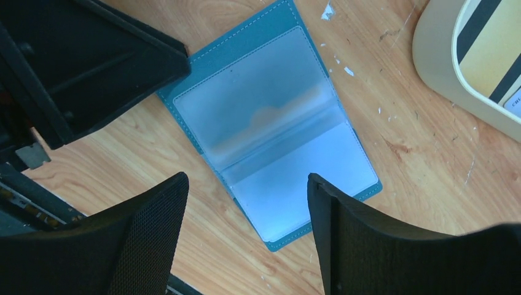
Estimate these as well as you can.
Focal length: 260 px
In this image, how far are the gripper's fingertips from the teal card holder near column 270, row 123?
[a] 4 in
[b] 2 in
[b]
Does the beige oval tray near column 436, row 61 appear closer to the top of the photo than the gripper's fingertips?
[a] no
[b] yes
[b]
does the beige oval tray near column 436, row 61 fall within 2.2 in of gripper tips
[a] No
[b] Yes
[a]
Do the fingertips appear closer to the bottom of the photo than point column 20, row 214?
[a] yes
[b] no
[b]
